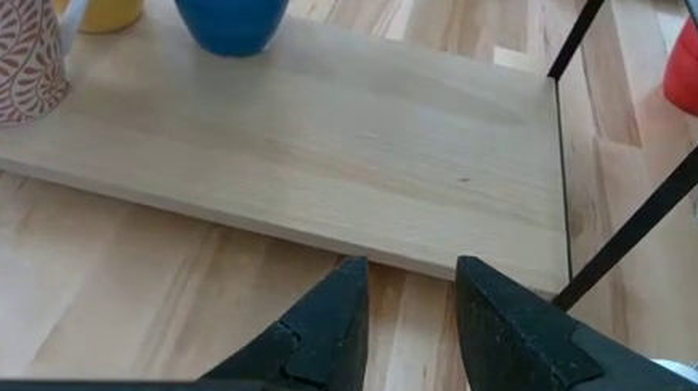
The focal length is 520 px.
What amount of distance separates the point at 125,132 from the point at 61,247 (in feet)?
0.256

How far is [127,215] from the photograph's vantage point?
33.3cm

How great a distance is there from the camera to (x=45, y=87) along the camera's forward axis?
0.302m

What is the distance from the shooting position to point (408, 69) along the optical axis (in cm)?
38.9

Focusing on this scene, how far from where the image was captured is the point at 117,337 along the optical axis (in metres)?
0.283

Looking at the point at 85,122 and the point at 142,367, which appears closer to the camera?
the point at 142,367

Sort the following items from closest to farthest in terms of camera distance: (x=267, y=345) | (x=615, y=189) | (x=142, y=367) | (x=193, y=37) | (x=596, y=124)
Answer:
(x=267, y=345) → (x=142, y=367) → (x=193, y=37) → (x=615, y=189) → (x=596, y=124)

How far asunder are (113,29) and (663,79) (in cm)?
49.0

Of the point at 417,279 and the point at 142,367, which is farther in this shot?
the point at 417,279

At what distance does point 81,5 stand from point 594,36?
483 mm

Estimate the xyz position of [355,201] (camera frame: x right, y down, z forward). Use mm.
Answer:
(4, 3, 304)

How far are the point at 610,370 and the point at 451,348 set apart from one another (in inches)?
9.81

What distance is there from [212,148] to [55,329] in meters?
0.129

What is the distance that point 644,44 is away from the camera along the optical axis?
542 mm

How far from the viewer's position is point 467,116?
1.189 feet

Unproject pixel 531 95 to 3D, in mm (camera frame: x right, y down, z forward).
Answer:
(139, -76, 387)

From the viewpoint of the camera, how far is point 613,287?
336mm

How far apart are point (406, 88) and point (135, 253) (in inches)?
8.32

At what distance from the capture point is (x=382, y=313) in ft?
1.011

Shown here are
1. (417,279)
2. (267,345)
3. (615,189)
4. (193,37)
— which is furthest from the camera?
(615,189)

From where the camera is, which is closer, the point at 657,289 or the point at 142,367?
the point at 142,367

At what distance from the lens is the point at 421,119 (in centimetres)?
35.6

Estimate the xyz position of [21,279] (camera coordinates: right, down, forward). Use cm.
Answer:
(-18.3, 4.7, 29.8)
